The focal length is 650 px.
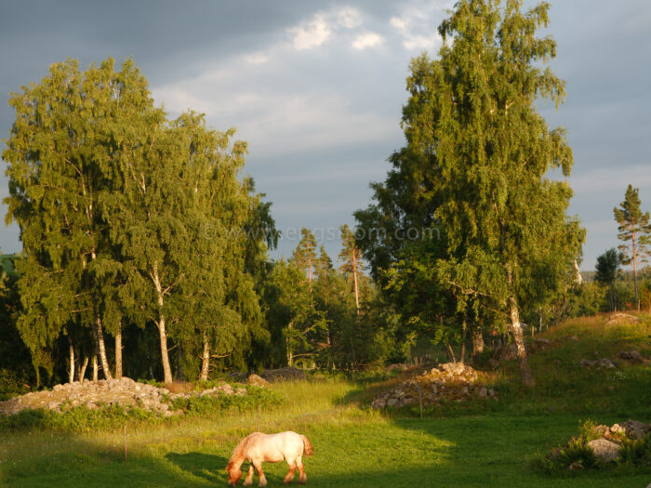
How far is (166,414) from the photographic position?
106ft

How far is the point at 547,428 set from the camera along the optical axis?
82.4ft

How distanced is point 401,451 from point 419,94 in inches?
1032

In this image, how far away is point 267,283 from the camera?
155 ft

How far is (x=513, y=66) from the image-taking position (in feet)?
108

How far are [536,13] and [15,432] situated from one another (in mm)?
32748

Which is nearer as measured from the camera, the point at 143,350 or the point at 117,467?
the point at 117,467

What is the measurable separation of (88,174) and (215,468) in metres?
26.9

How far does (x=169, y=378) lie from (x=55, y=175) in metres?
14.3

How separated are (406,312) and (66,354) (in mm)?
26320

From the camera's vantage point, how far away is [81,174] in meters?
40.9

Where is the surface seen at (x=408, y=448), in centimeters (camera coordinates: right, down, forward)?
(285, 701, 2240)

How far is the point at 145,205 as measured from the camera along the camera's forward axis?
129 feet

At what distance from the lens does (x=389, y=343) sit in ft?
200

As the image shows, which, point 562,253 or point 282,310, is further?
point 282,310

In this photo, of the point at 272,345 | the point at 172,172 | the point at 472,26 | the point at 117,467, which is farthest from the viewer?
the point at 272,345

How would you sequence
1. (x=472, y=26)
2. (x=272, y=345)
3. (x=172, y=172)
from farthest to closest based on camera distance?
1. (x=272, y=345)
2. (x=172, y=172)
3. (x=472, y=26)

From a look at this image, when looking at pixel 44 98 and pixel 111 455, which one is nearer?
pixel 111 455

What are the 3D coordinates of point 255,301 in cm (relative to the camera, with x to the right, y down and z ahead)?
(-468, 383, 4324)

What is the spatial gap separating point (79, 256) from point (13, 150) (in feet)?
26.6

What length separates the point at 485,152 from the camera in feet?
108

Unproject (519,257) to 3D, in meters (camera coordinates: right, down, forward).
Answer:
(9.93, 0.71, 33.31)

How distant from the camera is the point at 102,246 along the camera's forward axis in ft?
135
